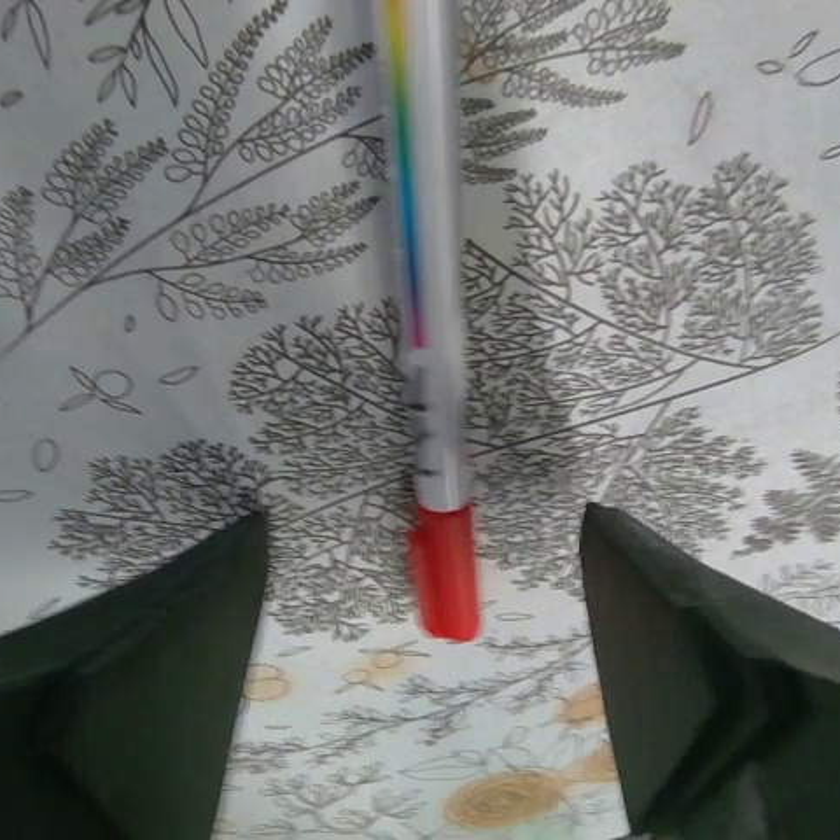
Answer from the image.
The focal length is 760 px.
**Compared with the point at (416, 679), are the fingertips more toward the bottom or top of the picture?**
top

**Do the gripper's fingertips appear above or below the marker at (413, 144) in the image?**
below

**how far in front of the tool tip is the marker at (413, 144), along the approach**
approx. 0.6 in

